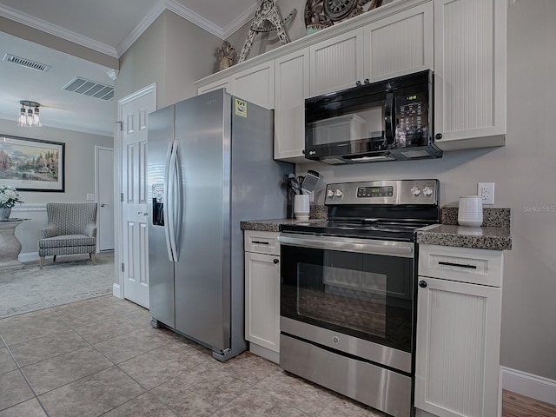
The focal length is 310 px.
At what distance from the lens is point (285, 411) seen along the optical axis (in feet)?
5.12

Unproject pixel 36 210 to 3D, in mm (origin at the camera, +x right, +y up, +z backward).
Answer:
(-4378, -39, -5566)

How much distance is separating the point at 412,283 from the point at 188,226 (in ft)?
4.95

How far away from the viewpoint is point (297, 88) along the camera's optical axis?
2277 mm

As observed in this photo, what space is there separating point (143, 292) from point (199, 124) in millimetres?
1923

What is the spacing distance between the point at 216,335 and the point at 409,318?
1.25 m

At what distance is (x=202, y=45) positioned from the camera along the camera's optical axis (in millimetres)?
3156

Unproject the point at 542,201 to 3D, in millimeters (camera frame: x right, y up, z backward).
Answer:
(1431, 40, -1658)

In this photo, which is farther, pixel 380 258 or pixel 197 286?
pixel 197 286

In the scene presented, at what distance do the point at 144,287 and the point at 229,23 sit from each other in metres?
2.85

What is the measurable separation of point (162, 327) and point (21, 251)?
4.48 metres

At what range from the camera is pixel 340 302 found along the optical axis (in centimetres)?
166

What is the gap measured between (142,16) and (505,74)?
10.1 feet

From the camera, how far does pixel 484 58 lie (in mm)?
1557

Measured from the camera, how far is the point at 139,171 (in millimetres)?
3176

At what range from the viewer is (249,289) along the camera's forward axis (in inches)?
83.4

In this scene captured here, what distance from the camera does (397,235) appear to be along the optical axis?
1.45 metres

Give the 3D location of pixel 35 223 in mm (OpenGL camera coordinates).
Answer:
(-4419, -277, -5578)

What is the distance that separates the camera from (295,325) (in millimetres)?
1847

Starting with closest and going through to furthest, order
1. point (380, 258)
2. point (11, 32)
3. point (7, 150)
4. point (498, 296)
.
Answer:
point (498, 296) < point (380, 258) < point (11, 32) < point (7, 150)

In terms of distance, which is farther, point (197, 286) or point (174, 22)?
point (174, 22)

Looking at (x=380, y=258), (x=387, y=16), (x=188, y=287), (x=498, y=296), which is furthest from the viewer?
(x=188, y=287)

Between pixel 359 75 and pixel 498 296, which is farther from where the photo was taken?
pixel 359 75
